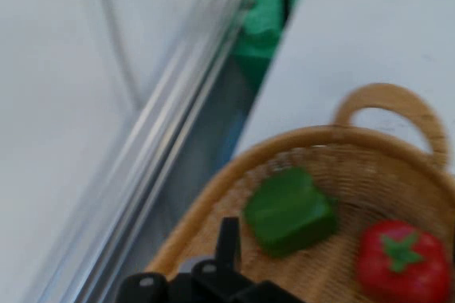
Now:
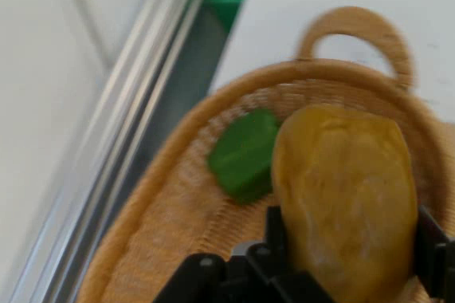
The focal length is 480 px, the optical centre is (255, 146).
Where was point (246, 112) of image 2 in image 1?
[280, 168]
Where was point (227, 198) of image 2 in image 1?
[257, 249]
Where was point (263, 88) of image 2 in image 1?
[298, 148]
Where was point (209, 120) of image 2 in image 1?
[246, 173]
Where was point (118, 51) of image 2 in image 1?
[148, 94]
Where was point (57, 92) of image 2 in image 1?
[90, 130]
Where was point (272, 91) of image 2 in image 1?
[307, 151]
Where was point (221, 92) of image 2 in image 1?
[259, 147]
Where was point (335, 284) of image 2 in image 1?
out of view
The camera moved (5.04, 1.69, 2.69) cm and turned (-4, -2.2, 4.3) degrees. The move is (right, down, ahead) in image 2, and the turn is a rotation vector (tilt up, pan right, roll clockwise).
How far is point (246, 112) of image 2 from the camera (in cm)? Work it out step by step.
Match in image 1: (280, 168)
Lens distortion: small
Without the rotation = (280, 168) rotated by (4, 2.2, -4.3) degrees = (299, 132)
Shift in x = 299 - 246 = 53 px
Pixels from centre = 299 - 255 = 44 px
Depth = (focal length * move right - pixels from centre * move ahead) / shift = (480 * 5.04 - 44 * 2.69) / 53 = (2419.2 - 118.36) / 53 = 2300.84 / 53 = 43.4 cm
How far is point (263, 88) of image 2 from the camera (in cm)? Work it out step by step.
Match in image 1: (298, 148)
Lens distortion: small
Without the rotation = (298, 148) rotated by (4, 2.2, -4.3) degrees = (316, 110)
Shift in x = 316 - 263 = 53 px
Pixels from centre = 316 - 255 = 61 px
Depth = (focal length * move right - pixels from centre * move ahead) / shift = (480 * 5.04 - 61 * 2.69) / 53 = (2419.2 - 164.09) / 53 = 2255.11 / 53 = 42.5 cm
